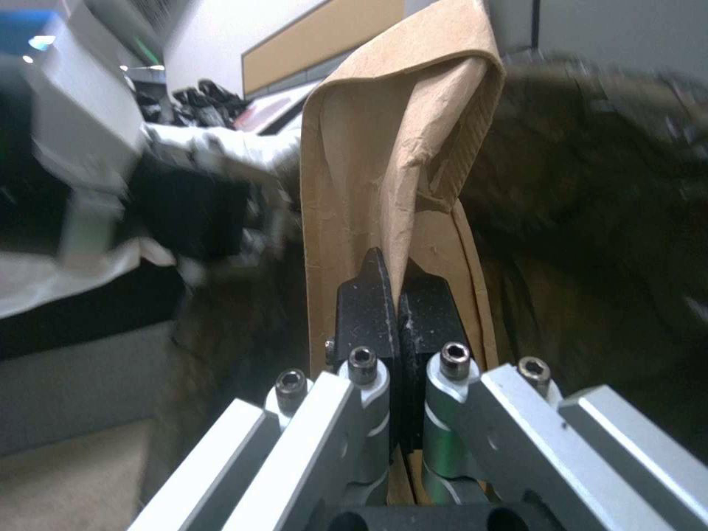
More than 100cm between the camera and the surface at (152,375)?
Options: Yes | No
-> No
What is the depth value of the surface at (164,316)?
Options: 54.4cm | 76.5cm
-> 76.5cm
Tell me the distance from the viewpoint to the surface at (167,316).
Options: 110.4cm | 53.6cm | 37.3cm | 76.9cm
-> 76.9cm
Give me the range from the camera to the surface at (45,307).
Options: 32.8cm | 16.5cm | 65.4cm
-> 65.4cm
